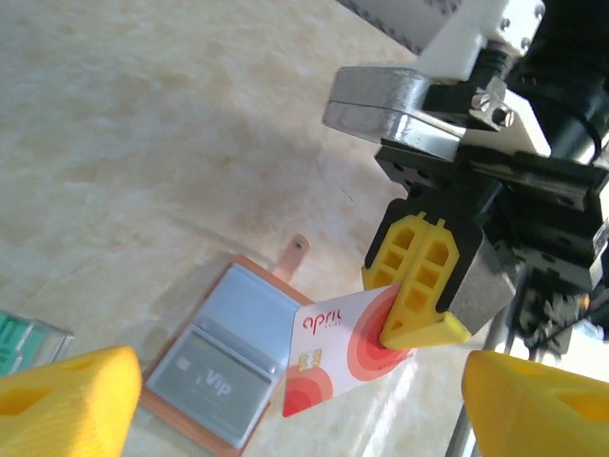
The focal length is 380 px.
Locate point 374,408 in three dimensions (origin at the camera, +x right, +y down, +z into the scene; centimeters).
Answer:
(7.3, 16.9, 35.5)

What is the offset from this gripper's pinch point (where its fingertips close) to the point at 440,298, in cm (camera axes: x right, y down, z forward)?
(5.9, -0.6, 6.3)

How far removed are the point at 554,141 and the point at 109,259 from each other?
1.157 ft

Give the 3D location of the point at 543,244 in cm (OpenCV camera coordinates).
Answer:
(11.2, 0.6, 16.9)

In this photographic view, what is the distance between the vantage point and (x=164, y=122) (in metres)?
0.433

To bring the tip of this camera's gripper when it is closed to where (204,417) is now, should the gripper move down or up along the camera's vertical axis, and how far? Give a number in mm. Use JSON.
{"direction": "down", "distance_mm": 119}

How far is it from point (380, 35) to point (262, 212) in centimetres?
40.3

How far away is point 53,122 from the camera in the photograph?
396mm

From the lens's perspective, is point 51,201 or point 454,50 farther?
point 51,201

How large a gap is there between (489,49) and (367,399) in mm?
327

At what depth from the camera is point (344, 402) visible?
0.351m

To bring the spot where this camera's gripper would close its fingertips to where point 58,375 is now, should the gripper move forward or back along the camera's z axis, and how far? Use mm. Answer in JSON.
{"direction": "back", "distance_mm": 19}

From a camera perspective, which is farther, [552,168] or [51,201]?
[51,201]

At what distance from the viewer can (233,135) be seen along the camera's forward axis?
0.450 metres

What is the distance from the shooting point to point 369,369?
7.13 inches

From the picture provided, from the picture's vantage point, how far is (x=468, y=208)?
0.506ft

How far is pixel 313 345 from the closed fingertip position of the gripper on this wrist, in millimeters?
61

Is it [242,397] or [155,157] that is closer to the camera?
[242,397]

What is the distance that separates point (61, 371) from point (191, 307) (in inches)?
11.18

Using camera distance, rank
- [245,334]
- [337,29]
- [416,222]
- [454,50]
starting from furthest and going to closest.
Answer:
[337,29]
[245,334]
[416,222]
[454,50]

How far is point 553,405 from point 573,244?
0.115 m

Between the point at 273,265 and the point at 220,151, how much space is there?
0.150 meters

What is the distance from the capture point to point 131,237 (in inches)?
14.40

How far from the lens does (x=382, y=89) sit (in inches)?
4.91

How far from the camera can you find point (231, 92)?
479mm

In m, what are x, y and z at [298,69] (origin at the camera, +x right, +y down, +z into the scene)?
(0.000, -0.231, 0.531)

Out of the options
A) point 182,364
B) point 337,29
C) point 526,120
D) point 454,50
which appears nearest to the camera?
point 454,50
